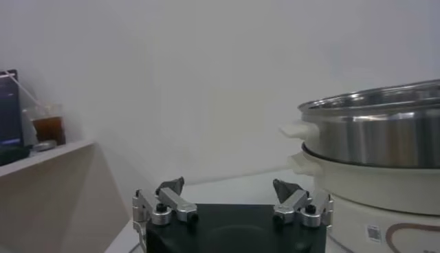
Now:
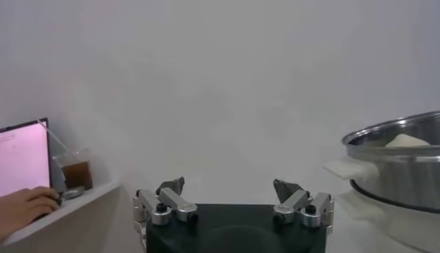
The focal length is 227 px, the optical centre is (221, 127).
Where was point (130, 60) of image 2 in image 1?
[106, 16]
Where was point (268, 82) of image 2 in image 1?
[244, 50]
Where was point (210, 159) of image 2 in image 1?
[183, 122]
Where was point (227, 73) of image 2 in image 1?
[205, 37]
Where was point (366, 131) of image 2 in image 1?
[323, 102]
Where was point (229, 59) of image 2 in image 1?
[208, 23]
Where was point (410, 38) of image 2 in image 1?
[381, 18]
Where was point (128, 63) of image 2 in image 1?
[103, 19]
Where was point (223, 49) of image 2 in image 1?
[202, 12]
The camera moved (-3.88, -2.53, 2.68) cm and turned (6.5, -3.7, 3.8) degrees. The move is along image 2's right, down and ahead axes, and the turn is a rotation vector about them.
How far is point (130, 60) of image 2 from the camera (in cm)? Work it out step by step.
Match in image 1: (106, 16)
Lens distortion: small
With the camera's turn undone = (106, 16) rotated by (-6.5, 3.7, -3.8) degrees = (123, 56)
Parallax in x = 123 - 130 = -7 px, too small to triangulate
Depth ~ 70.0 cm
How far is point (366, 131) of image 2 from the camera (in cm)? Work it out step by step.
Match in image 1: (323, 102)
Lens distortion: small
With the camera's turn undone = (323, 102) rotated by (-6.5, 3.7, -3.8) degrees = (339, 120)
Parallax in x = 339 - 366 = -27 px
Pixels from centre = 339 - 221 = 118 px
Depth = (focal length * move right - pixels from centre * move ahead) / parallax = (227 * (-3.88) - 118 * 2.68) / (-27) = (-880.76 - 316.24) / (-27) = -1197 / (-27) = 44.3 cm
